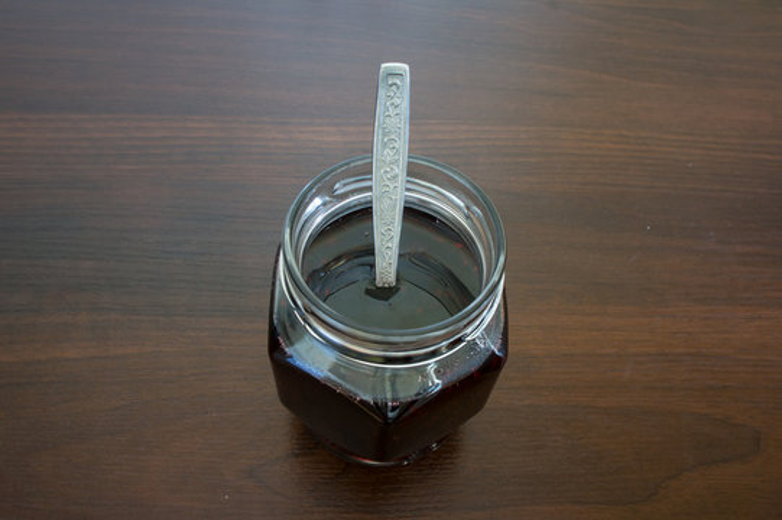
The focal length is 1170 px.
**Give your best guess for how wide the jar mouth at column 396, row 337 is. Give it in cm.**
Best guess: 6.2cm.

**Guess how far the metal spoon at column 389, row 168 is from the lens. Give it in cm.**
That's 33.3cm.

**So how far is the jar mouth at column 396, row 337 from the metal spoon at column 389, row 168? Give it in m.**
Straight line: 0.049m.

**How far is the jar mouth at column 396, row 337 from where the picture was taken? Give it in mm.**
It's roughly 320mm from the lens.

